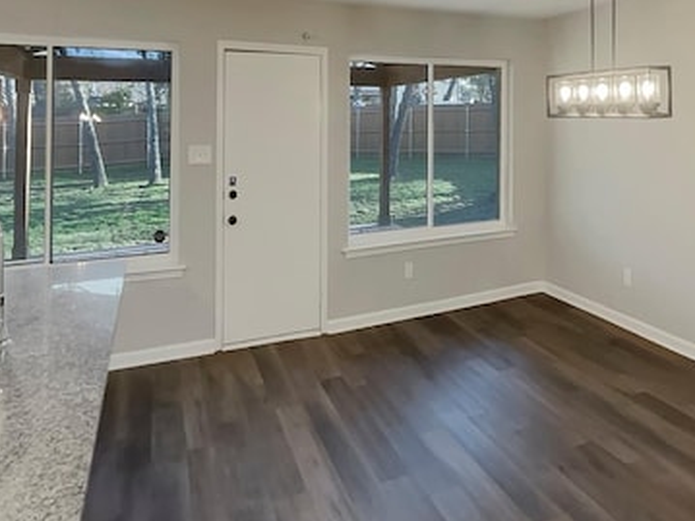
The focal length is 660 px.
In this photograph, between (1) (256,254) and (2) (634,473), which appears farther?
(1) (256,254)

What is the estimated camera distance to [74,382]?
170cm

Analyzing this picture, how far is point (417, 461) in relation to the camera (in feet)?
10.2

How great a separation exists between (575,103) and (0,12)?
10.8 ft

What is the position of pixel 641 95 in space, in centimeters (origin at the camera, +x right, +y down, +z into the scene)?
(143, -80, 306)

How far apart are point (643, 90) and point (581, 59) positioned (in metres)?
2.32

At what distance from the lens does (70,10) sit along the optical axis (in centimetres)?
415

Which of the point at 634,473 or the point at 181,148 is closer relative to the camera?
the point at 634,473

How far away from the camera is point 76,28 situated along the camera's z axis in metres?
4.17

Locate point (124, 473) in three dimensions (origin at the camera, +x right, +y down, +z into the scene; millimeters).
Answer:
(-1014, 987, 3134)

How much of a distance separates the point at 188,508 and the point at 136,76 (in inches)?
112

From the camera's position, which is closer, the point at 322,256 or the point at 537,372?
the point at 537,372

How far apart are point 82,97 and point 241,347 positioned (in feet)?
6.33

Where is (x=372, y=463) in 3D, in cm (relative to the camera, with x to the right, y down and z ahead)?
(13, 97, 311)

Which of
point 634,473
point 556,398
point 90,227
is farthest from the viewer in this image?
point 90,227

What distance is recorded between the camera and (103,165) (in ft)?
14.5

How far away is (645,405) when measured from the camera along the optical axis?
3558 millimetres

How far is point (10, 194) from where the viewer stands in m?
4.23

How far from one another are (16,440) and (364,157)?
406 centimetres

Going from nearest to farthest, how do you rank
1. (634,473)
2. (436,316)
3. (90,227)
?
(634,473)
(90,227)
(436,316)

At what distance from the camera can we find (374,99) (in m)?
5.18

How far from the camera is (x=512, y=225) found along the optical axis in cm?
573

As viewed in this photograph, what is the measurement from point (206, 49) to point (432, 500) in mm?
3236
